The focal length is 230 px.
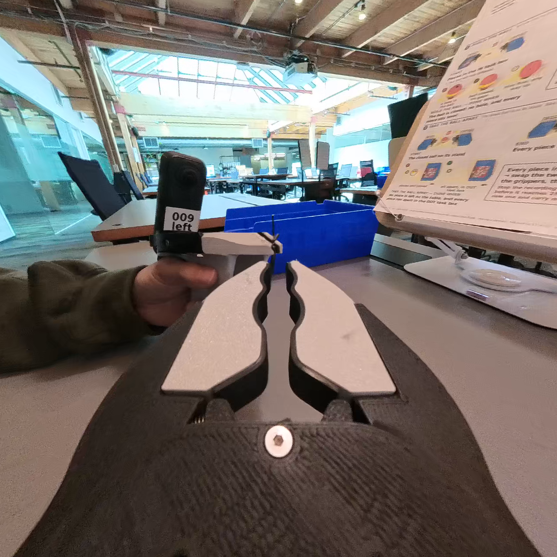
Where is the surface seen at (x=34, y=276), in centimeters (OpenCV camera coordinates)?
(-24.5, -0.2, 23.4)

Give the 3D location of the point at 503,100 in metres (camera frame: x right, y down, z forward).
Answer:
(0.286, -0.226, 0.298)

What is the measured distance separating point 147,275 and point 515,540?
25.8 centimetres

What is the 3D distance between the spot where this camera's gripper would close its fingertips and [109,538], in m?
0.121

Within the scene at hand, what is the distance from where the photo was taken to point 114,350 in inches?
10.35

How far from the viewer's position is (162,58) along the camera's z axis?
185.40 inches

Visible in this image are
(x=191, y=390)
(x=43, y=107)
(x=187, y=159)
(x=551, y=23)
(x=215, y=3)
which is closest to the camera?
(x=191, y=390)

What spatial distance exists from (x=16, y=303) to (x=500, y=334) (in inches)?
20.36

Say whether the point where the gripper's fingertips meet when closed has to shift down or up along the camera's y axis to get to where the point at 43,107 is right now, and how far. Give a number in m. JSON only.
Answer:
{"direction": "up", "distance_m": 3.321}

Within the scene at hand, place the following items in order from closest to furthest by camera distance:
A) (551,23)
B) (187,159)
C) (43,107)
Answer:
1. (187,159)
2. (551,23)
3. (43,107)

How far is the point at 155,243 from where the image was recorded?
0.204 m

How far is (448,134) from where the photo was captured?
34.1cm

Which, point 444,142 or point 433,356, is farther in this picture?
point 444,142

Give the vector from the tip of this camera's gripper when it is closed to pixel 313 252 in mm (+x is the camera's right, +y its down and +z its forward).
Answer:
(68, -43, 310)

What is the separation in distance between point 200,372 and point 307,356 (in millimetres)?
33

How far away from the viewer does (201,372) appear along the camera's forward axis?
6.8 cm

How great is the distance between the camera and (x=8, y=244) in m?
3.692

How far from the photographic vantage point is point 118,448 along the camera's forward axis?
5.2 cm

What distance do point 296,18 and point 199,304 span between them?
6.191m

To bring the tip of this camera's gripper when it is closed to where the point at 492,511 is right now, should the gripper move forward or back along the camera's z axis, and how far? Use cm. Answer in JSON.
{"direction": "back", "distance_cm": 10.1}

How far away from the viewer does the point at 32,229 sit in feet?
13.679

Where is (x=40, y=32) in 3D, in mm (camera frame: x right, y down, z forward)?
(-3415, -3532, 3349)

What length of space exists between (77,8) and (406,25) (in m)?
5.640

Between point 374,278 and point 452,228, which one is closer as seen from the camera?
point 452,228

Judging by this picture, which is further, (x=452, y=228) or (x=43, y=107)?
(x=43, y=107)

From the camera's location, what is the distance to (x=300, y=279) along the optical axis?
0.110 meters

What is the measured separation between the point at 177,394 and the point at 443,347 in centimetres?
27.8
